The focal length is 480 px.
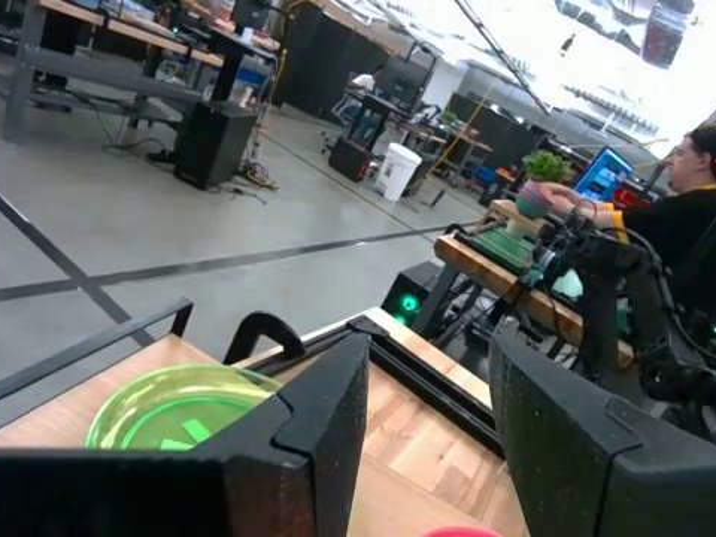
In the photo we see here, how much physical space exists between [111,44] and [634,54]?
4.499 m

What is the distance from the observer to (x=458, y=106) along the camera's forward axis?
5366 millimetres

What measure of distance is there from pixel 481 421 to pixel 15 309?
175.5 cm

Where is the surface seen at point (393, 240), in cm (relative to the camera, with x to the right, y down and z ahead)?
(32.7, -25.3, 443.0)

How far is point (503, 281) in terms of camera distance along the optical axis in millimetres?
1636

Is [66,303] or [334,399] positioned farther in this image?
[66,303]

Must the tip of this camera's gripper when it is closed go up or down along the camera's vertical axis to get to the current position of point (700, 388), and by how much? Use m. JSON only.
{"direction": "down", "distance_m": 0.115}

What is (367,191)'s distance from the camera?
5.411m

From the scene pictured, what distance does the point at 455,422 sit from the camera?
72.0 cm

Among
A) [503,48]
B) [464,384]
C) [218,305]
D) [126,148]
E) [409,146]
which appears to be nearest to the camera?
[464,384]

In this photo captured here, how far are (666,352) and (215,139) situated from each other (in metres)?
3.268

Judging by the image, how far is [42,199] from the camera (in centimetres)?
250.4

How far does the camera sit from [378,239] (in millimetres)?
4255

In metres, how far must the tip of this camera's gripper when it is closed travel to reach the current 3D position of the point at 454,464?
0.588

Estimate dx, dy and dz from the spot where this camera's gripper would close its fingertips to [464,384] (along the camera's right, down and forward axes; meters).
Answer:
(0.167, 0.180, 0.714)

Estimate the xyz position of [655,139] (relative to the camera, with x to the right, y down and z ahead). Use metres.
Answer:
(2.904, -1.261, 4.504)

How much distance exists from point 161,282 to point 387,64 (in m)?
4.095

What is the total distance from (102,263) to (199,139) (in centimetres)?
143.9

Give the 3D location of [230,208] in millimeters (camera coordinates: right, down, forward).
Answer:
(-889, -424, 3461)

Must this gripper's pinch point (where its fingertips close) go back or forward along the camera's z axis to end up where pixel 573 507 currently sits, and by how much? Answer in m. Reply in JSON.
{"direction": "back", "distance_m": 0.042}

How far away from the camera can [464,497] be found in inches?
23.06

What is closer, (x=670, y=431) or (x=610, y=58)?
(x=670, y=431)

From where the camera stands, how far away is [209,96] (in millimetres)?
3792

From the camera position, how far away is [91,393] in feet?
1.001

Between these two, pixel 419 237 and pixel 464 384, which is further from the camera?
pixel 419 237

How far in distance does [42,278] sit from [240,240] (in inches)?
47.83

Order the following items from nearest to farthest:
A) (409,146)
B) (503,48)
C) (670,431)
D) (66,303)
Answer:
(670,431), (66,303), (503,48), (409,146)
